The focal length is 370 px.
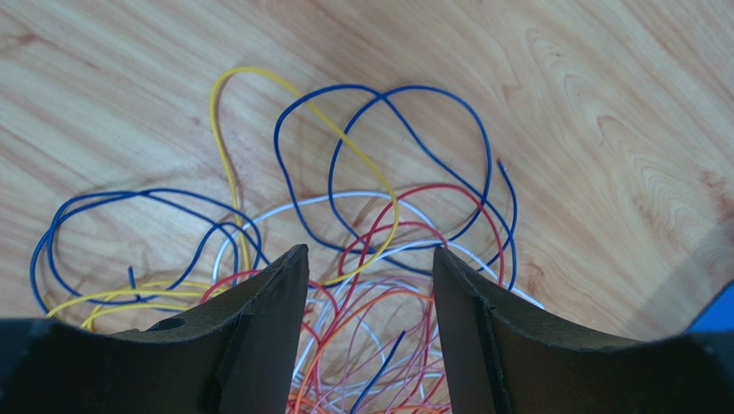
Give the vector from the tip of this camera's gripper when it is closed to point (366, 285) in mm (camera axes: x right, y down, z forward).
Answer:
(-2, 24, 58)

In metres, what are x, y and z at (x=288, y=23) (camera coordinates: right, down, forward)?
(-0.037, -0.081, 0.160)

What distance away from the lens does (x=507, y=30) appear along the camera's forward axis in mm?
175

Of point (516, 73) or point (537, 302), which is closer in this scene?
point (516, 73)

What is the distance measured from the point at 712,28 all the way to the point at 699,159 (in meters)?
0.070

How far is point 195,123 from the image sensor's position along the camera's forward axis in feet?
0.548

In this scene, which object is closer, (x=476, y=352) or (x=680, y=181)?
(x=476, y=352)

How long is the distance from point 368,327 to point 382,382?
0.160 ft

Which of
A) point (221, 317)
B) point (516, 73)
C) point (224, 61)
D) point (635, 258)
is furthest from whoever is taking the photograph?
point (635, 258)

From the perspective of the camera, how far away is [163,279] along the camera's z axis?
188 millimetres

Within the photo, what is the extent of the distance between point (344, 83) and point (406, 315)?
133 mm

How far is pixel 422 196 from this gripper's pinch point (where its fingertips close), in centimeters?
6.0

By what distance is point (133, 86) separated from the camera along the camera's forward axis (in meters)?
0.158

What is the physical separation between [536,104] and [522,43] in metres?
0.031

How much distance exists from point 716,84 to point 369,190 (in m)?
0.200

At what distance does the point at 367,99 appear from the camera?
176mm

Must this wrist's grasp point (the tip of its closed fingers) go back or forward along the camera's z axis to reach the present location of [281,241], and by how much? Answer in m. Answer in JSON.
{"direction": "forward", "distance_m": 0.042}

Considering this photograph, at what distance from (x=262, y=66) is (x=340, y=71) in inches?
1.37

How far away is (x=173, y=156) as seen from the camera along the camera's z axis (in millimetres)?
170

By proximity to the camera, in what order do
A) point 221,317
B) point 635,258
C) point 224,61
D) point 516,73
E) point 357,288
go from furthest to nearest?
point 635,258
point 357,288
point 516,73
point 224,61
point 221,317

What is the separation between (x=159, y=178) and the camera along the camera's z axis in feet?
0.565

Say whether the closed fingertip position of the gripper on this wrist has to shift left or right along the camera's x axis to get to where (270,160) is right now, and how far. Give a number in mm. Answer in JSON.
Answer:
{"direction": "left", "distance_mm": 48}

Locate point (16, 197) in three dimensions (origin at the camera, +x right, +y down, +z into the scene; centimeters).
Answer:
(-16.0, -0.6, 16.5)

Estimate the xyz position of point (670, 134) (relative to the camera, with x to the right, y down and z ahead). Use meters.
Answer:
(0.168, -0.043, 0.208)

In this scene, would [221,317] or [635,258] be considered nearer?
[221,317]

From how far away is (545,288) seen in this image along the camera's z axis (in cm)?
22.9

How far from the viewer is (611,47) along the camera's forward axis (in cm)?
18.6
